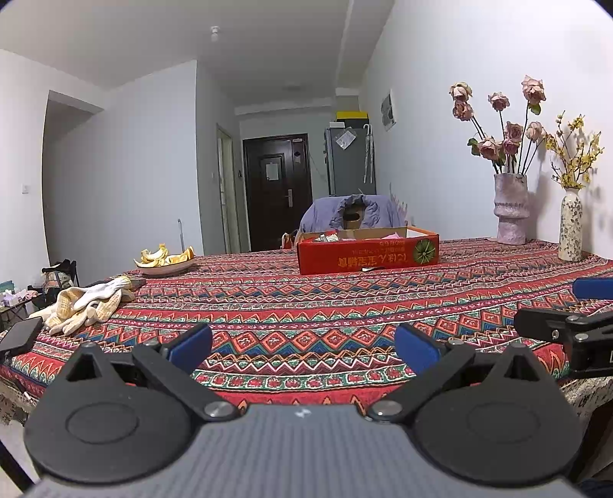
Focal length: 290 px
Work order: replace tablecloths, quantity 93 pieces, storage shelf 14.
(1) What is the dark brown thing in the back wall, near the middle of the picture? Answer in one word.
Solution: Door
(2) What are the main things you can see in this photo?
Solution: Patterned tablecloth, red box, flower vases, bananas, gloves, door, chair, gripper
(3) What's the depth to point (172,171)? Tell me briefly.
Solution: I'd say 9.1 feet.
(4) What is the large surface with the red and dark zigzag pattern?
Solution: It is a table covered with a patterned tablecloth.
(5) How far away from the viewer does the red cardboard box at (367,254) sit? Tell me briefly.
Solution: I'd say 2.0 feet.
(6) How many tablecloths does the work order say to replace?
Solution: 93 pieces
